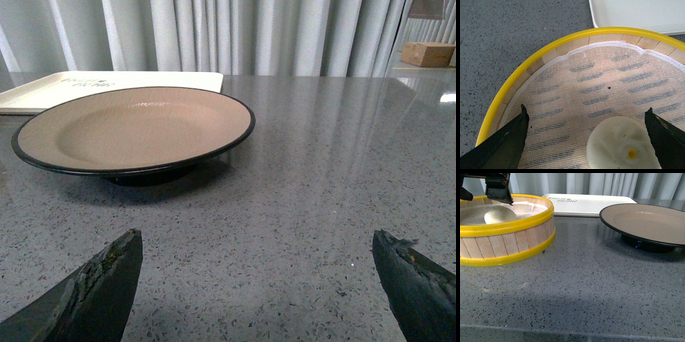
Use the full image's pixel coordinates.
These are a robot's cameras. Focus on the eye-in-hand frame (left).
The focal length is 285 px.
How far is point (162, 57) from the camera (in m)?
0.69
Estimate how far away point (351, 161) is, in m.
0.31
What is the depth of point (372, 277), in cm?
17.5
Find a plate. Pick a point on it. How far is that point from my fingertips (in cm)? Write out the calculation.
Where the fingertips would meet: pixel (250, 238), depth: about 10.0 cm
Plate: pixel (136, 128), depth: about 33.2 cm
Ahead = object depth - fingertip depth = 33.2 - 10.0 = 23.2 cm
Right of the fingertips: about -11.5 cm
Down from the fingertips: about -7.6 cm
Straight-line distance = sqrt(ahead^2 + right^2 + down^2) = sqrt(23.2^2 + (-11.5)^2 + (-7.6)^2) = 27.0 cm
